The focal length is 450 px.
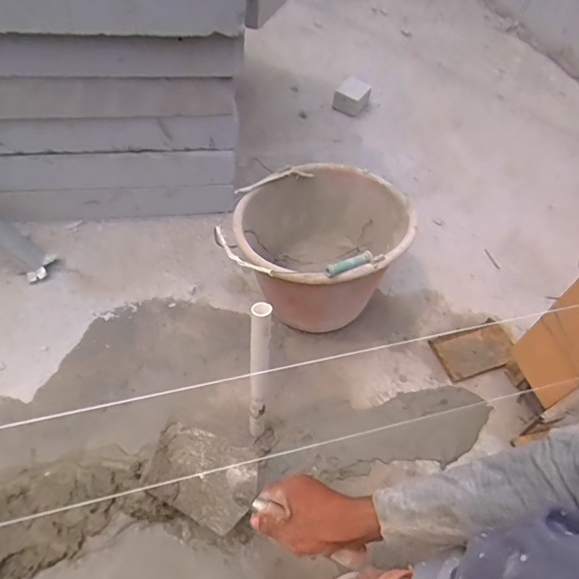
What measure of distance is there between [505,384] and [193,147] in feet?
2.362

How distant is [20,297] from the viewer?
32.52 inches

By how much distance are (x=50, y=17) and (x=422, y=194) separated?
84.5 cm

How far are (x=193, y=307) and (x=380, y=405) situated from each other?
38.2 cm

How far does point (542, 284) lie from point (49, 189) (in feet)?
3.396

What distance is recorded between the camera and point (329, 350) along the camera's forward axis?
2.700 feet

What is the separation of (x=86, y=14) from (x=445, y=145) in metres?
0.927

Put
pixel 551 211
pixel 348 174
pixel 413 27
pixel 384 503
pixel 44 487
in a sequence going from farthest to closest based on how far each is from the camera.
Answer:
pixel 413 27
pixel 551 211
pixel 348 174
pixel 44 487
pixel 384 503

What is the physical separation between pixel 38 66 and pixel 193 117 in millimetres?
249

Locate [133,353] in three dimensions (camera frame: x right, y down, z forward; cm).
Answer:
(-26.9, 11.0, 78.3)

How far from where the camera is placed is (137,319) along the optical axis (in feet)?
2.696

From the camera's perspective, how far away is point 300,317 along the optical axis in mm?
779

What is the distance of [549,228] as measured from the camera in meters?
1.122

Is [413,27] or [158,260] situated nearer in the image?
[158,260]

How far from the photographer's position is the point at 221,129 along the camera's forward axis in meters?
0.857

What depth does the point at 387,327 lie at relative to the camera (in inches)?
33.85

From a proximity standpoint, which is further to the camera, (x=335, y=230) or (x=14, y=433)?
(x=335, y=230)

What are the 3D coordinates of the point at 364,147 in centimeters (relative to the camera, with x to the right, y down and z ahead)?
(20.8, -39.2, 125.8)

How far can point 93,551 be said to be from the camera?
0.599 meters

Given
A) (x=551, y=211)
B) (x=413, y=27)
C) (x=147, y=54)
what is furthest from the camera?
(x=413, y=27)

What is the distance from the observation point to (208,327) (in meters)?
0.830

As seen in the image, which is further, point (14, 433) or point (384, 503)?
point (14, 433)

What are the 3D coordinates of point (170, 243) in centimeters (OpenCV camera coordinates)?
(-24.7, -9.5, 94.4)
